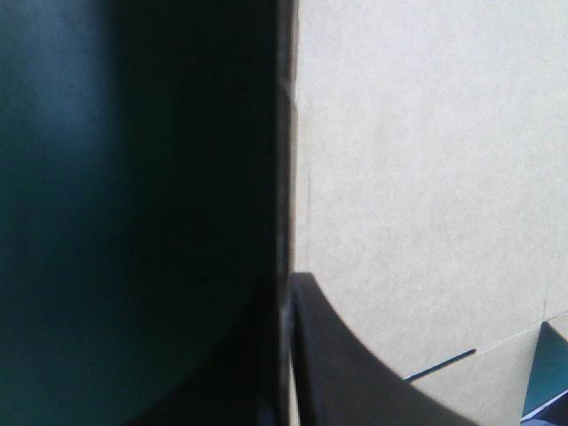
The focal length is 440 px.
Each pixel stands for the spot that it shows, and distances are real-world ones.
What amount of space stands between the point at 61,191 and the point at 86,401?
2.79 inches

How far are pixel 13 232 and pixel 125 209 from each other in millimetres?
30

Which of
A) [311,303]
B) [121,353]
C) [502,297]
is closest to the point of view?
[311,303]

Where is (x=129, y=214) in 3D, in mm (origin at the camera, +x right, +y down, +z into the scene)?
(-47, 7, 136)

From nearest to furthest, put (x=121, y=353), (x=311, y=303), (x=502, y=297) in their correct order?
(x=311, y=303)
(x=121, y=353)
(x=502, y=297)

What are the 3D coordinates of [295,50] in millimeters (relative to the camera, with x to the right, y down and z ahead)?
(5, -49, 154)

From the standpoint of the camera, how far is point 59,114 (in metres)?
0.122

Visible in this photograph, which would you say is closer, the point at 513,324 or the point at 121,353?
the point at 121,353

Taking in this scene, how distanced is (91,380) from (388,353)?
0.138 m

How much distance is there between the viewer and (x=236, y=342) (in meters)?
0.083

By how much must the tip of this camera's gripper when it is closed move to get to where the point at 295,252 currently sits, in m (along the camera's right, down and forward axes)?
(0.005, -0.007, 0.056)

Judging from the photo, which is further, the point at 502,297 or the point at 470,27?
the point at 502,297

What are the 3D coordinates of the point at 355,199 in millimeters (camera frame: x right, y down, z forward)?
(32, 3, 185)

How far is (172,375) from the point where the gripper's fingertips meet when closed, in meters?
0.064

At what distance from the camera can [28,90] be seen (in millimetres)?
117

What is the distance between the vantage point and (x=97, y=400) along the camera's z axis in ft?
0.480

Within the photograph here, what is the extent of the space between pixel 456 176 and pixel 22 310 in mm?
184

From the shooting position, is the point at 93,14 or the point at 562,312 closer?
the point at 93,14

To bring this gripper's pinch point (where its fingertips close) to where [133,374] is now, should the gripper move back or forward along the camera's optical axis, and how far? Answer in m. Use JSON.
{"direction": "forward", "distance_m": 0.030}

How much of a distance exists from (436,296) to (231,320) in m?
0.117

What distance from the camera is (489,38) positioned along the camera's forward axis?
199 millimetres

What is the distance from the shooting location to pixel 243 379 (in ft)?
0.231

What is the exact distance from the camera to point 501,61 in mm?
207

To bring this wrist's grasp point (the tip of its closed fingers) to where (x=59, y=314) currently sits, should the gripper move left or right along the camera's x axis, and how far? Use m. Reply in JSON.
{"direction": "left", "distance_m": 0.068}

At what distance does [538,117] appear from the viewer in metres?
0.231

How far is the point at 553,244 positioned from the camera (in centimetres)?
26.8

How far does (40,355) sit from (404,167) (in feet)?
0.501
